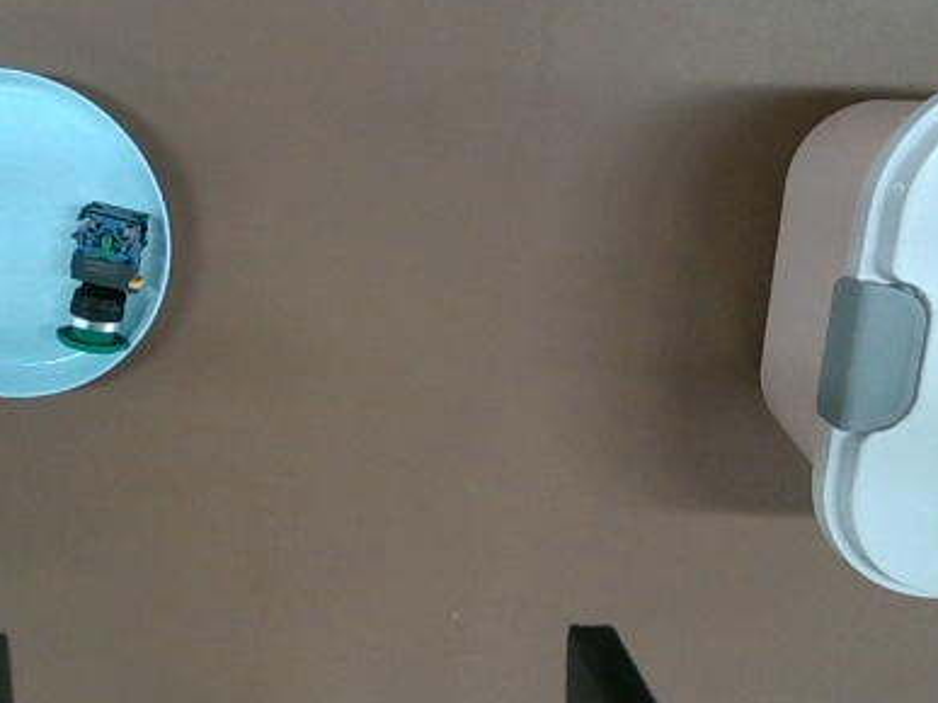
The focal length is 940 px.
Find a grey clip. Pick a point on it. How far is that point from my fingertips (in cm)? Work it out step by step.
Where the fingertips would meet: at (295, 644), depth ~ 16.4 cm
Grey clip: at (868, 359), depth ~ 38.7 cm
Ahead = object depth - fingertip depth = 38.7 - 16.4 = 22.3 cm
Right of the fingertips ~ 22.4 cm
Down from the fingertips ~ -3.3 cm
Straight-line distance = sqrt(ahead**2 + right**2 + down**2) = sqrt(22.3**2 + 22.4**2 + (-3.3)**2) = 31.8 cm
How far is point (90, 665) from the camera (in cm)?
60.7
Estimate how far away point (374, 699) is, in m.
0.613
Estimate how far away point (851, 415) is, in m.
0.392
